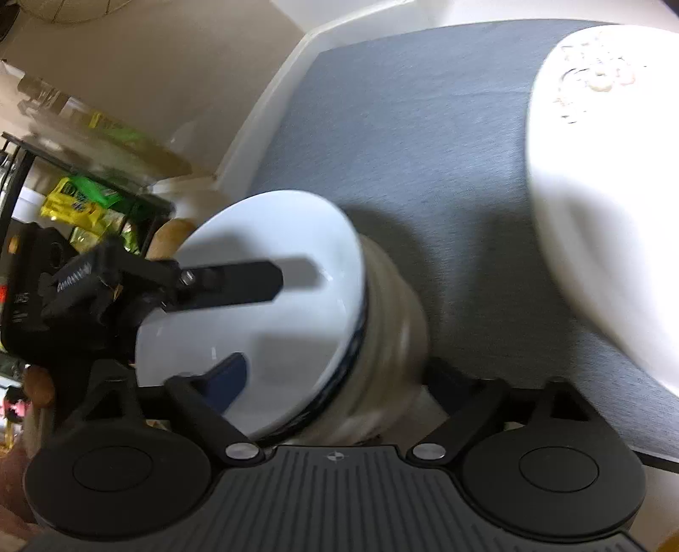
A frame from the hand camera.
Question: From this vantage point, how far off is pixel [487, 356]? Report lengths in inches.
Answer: Somewhere near 5.9 in.

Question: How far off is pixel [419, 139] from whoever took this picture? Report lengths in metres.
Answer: Looks like 0.226 m.

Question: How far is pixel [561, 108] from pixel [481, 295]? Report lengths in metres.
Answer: Straight line: 0.134 m.

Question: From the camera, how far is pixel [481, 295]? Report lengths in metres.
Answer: That's 0.162 m.

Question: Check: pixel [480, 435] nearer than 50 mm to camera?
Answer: no

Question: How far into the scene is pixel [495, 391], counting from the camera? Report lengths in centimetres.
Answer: Roughly 7.8 cm.

